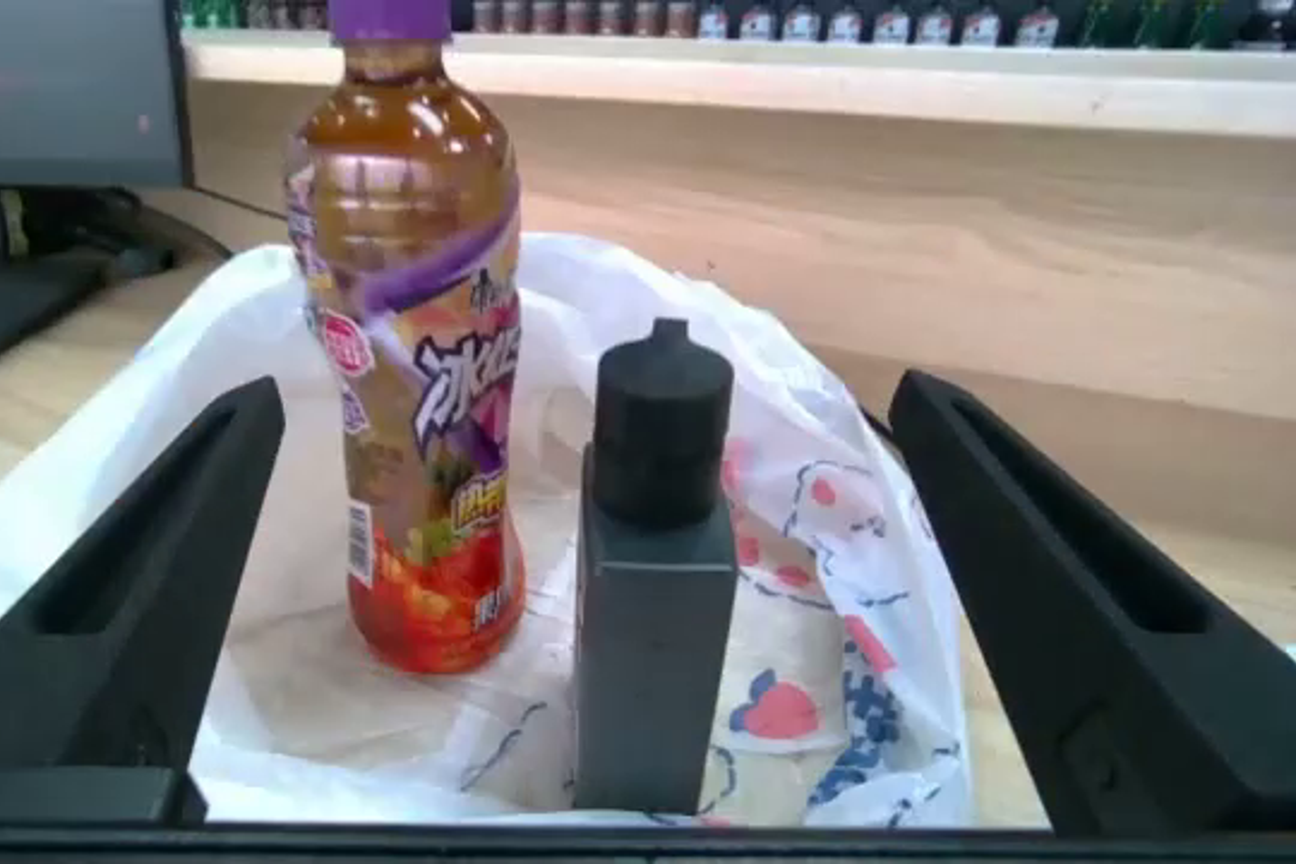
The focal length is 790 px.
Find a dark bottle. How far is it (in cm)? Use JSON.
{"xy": [646, 601], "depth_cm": 18.6}
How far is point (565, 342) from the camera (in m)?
0.35
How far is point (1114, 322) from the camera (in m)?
0.44
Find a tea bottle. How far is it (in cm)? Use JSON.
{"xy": [414, 361], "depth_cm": 21.7}
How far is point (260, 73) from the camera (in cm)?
46.5
